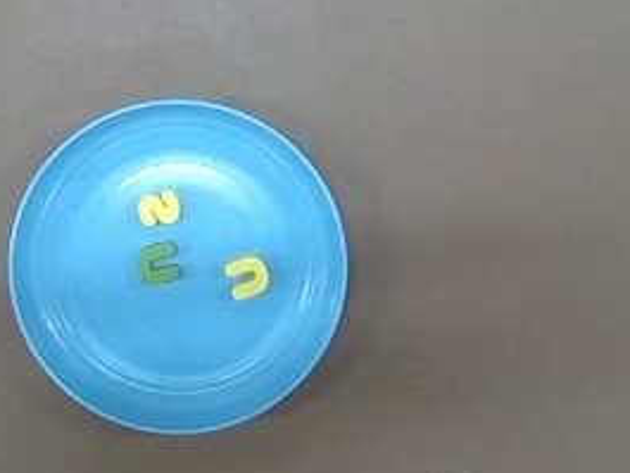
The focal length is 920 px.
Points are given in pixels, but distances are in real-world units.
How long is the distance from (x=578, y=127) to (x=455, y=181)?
8.2 cm

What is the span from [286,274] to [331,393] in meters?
0.08

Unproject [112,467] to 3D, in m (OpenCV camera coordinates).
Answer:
(-0.127, 0.143, 0.576)

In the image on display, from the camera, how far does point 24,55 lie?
0.54m

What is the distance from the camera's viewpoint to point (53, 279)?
0.55 metres

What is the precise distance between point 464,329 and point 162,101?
23.2cm

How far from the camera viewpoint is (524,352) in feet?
1.94

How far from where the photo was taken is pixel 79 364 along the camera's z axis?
55.1cm

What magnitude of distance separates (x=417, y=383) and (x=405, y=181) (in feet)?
0.41

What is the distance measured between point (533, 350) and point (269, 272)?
17.1cm

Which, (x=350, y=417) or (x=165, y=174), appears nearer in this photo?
(x=165, y=174)

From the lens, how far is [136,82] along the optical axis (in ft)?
1.79

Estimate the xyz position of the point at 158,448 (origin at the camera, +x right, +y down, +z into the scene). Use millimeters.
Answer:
(-98, 130, 577)

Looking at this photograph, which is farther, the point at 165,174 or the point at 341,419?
the point at 341,419

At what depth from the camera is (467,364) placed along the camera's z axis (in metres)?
0.59

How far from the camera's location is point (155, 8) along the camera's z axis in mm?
541

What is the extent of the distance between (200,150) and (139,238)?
0.07 metres

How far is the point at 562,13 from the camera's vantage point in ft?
1.85

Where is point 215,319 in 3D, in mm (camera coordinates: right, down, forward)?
(-62, 50, 563)

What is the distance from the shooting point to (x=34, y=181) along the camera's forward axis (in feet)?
1.71
